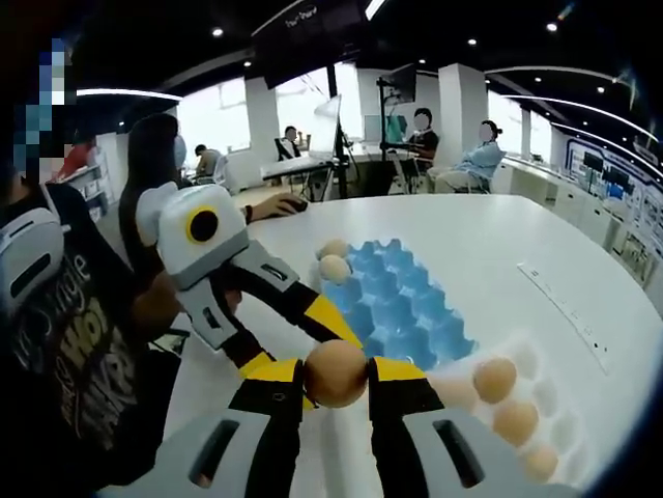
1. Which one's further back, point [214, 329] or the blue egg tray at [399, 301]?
the blue egg tray at [399, 301]
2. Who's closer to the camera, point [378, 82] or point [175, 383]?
point [175, 383]
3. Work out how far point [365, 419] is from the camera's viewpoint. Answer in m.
0.132 metres
